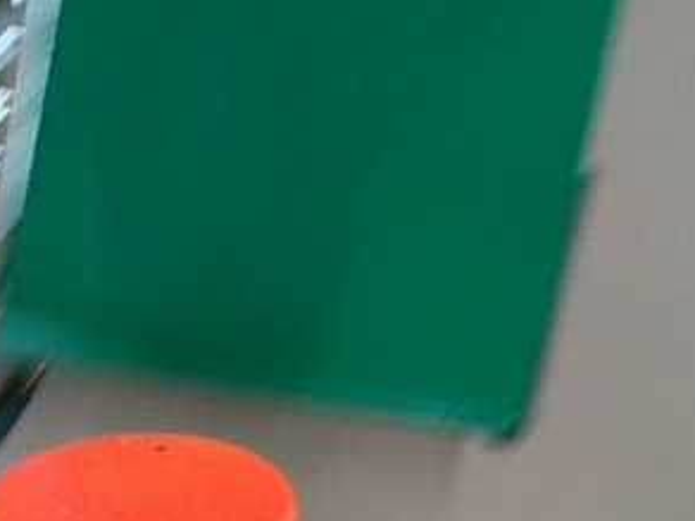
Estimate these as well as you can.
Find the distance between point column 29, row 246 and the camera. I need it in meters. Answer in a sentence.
Point column 29, row 246 sits about 0.219 m away.
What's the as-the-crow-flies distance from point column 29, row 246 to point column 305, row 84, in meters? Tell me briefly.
0.080 m
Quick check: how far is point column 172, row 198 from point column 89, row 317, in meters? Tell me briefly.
Estimated: 0.036 m.
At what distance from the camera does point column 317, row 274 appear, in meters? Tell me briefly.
Around 0.245 m.
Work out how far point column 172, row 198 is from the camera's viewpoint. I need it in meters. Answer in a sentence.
I'd say 0.231 m.
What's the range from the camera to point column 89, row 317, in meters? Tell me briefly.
Looks like 0.225 m.
